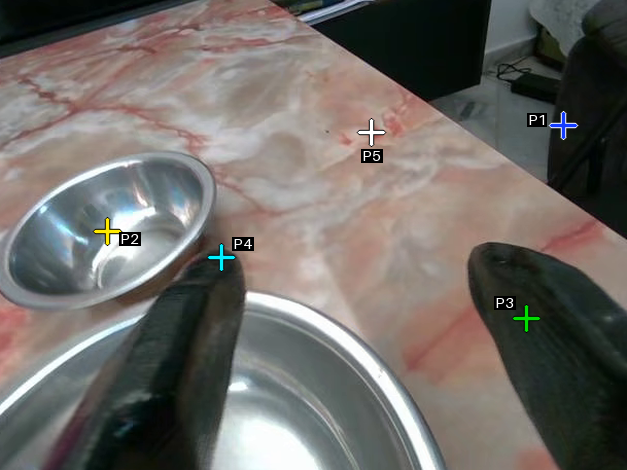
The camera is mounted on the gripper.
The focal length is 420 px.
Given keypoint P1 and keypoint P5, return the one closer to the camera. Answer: Keypoint P5
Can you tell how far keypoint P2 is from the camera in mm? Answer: 262 millimetres
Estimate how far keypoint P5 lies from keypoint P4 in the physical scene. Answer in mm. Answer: 255 millimetres
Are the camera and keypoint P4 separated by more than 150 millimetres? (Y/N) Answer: N
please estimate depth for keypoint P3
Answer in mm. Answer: 75 millimetres
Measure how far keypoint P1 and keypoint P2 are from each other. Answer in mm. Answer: 985 millimetres
